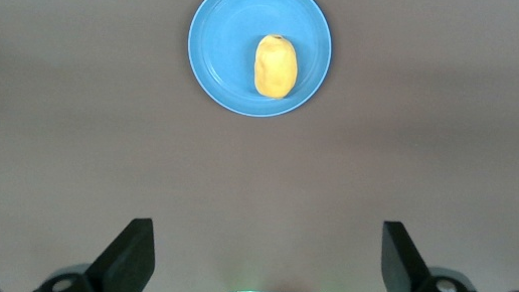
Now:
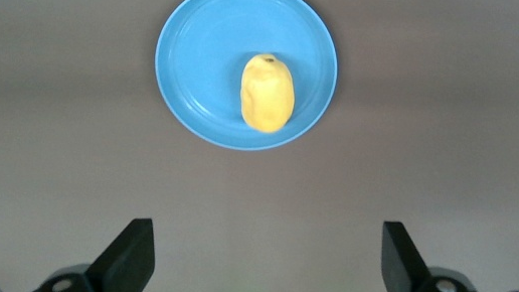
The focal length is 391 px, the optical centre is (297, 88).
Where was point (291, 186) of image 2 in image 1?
[293, 155]
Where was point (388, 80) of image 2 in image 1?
[373, 60]
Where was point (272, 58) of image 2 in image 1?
[280, 37]
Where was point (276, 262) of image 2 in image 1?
[279, 230]
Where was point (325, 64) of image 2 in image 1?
[322, 45]
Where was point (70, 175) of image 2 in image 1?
[108, 143]
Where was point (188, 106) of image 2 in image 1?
[211, 79]
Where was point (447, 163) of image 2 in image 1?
[425, 135]
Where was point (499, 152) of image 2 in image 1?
[469, 125]
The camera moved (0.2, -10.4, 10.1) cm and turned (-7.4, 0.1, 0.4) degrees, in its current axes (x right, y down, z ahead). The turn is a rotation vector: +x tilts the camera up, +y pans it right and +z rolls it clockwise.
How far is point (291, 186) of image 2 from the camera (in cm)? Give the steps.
Match in image 1: (293, 155)
Lens distortion: small
Without the rotation = (293, 155) rotated by (7.4, -0.1, -0.4) degrees = (293, 104)
Disparity in y = 104 − 186 = -82 px
Pixels from centre = 104 − 88 = 16 px
Depth = (focal length × move down − pixels from centre × move ahead) / disparity = (391 × (-10.4) − 16 × 10.1) / (-82) = (-4066.4 − 161.6) / (-82) = -4228 / (-82) = 51.6 cm
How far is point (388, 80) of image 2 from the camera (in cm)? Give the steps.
Match in image 1: (373, 60)
Lens distortion: small
Without the rotation = (373, 60) rotated by (7.4, -0.1, -0.4) degrees = (373, 8)
Disparity in y = 8 − 80 = -72 px
Pixels from centre = 8 − 88 = -80 px
Depth = (focal length × move down − pixels from centre × move ahead) / disparity = (391 × (-10.4) − (-80) × 10.1) / (-72) = (-4066.4 − (-808)) / (-72) = -3258.4 / (-72) = 45.3 cm
